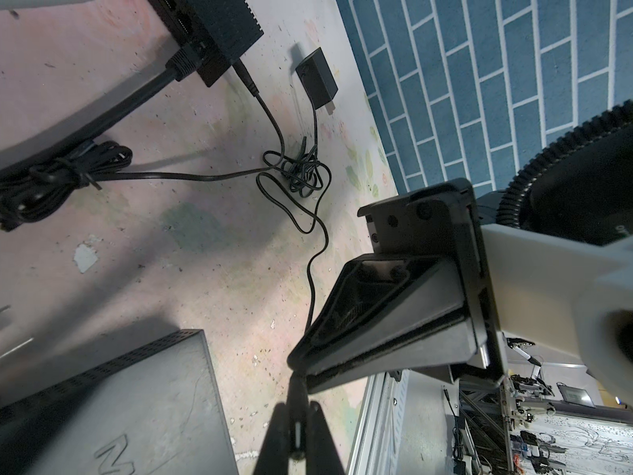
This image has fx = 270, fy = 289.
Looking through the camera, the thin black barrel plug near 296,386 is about 9.6 cm away.
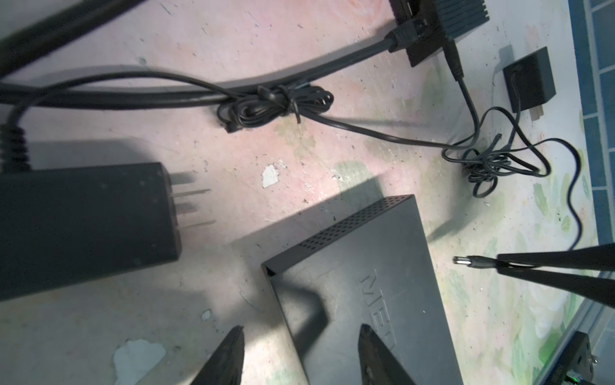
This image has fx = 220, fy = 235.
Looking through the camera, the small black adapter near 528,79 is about 22.5 cm away.
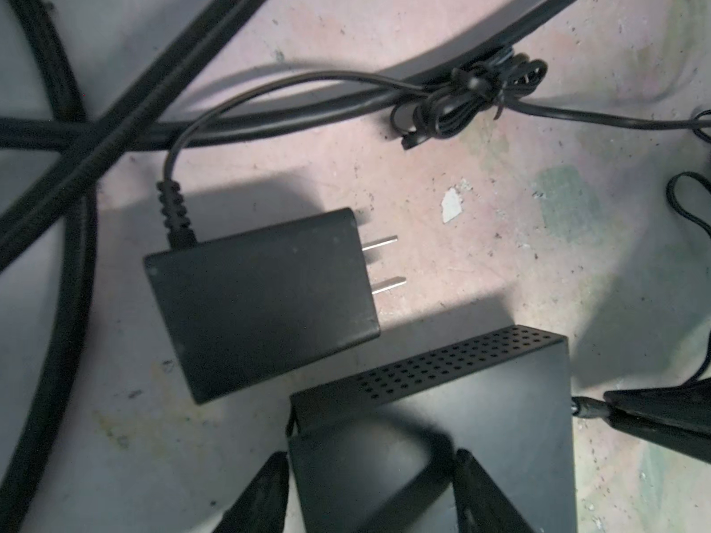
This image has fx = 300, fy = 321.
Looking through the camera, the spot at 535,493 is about 10.2 cm away.
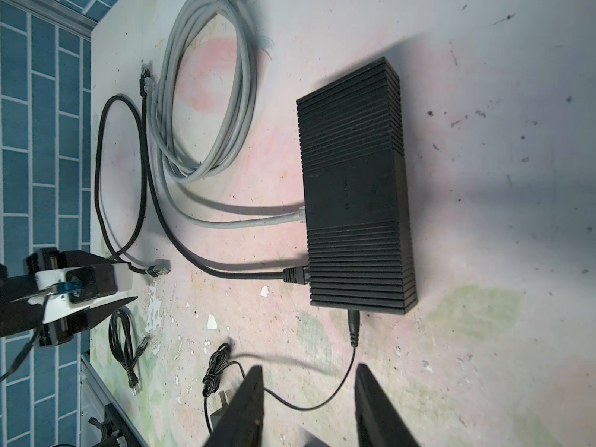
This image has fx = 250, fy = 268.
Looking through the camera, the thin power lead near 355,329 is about 16.7 cm away.
